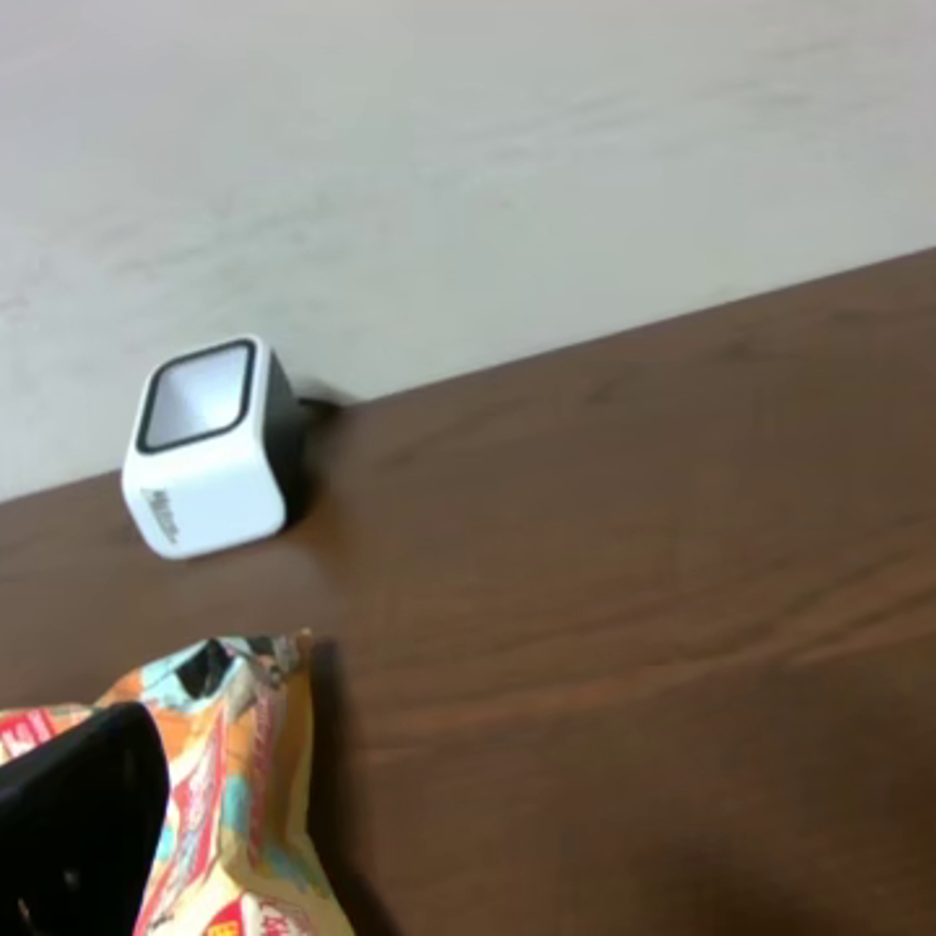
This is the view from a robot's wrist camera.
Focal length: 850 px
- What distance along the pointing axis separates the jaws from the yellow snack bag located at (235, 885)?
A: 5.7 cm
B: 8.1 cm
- B
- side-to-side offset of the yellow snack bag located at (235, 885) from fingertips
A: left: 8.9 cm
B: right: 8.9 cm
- A
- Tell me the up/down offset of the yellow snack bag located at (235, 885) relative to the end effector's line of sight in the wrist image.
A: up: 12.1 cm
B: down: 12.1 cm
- B
